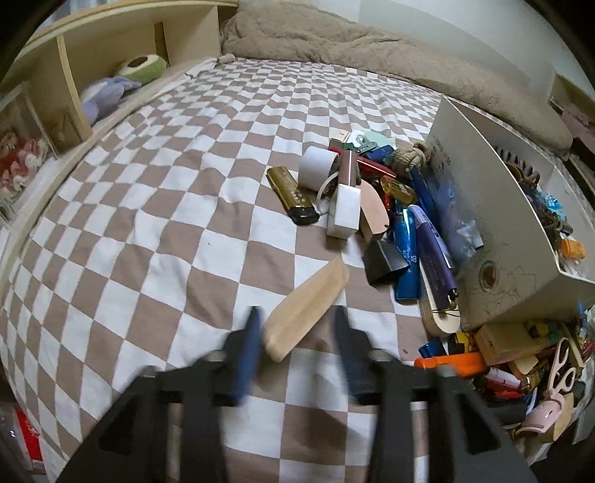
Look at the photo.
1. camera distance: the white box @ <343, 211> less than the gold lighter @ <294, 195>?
yes
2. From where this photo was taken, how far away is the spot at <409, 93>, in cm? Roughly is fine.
Seen from the camera, the spot at <409, 93> lies at a depth of 51 cm.
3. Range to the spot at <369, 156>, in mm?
The spot at <369, 156> is at a depth of 243 mm.
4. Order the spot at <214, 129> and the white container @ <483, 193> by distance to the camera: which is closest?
Of the spot at <214, 129> and the white container @ <483, 193>, nearest the camera position is the white container @ <483, 193>.
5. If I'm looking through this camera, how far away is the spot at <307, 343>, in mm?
Seen from the camera, the spot at <307, 343> lies at a depth of 142 mm.
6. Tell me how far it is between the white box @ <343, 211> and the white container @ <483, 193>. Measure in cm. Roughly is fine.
The real-world distance between the white box @ <343, 211> and the white container @ <483, 193> is approximately 13 cm.
